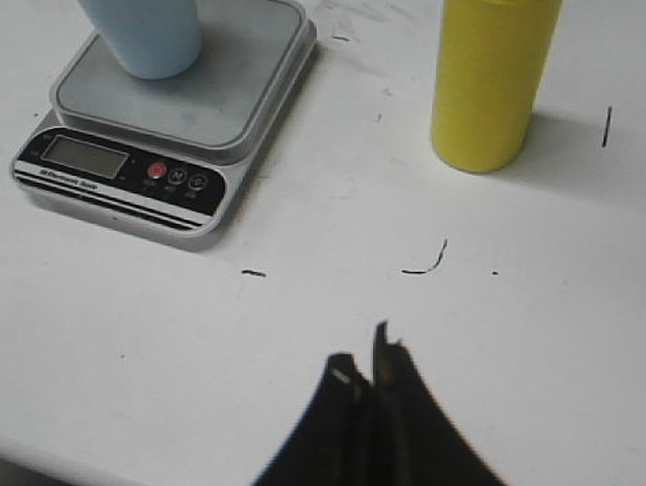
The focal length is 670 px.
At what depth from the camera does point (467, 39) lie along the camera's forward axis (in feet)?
1.158

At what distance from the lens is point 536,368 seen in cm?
37.7

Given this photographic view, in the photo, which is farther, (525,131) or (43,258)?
(525,131)

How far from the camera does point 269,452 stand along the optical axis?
36.4 centimetres

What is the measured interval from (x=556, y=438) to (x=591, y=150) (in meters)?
0.202

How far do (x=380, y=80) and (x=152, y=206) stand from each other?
0.632ft

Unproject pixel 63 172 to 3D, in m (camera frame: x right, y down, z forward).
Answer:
(-0.166, -0.046, 0.445)

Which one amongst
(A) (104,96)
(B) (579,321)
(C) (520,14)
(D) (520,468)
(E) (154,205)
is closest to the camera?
(C) (520,14)

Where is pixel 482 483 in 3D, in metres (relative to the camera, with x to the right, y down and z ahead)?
(0.017, 0.026, 0.074)

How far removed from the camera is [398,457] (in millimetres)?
80

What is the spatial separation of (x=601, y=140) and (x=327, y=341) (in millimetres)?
237

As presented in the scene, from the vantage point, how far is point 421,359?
38.5cm

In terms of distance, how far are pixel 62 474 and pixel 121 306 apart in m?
0.096

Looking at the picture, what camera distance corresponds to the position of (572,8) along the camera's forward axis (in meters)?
0.527

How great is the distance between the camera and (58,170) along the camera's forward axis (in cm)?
44.6

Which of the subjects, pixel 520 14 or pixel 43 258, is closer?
pixel 520 14

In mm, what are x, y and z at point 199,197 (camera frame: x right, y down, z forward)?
(-77, -29, 427)

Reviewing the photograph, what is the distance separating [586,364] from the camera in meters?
0.376

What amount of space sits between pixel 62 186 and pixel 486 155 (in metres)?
0.272

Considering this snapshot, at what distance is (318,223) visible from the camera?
0.437m

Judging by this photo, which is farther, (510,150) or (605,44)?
(605,44)

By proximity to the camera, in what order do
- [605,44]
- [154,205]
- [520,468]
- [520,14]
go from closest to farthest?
[520,14] → [520,468] → [154,205] → [605,44]

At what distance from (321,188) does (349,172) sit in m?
0.023
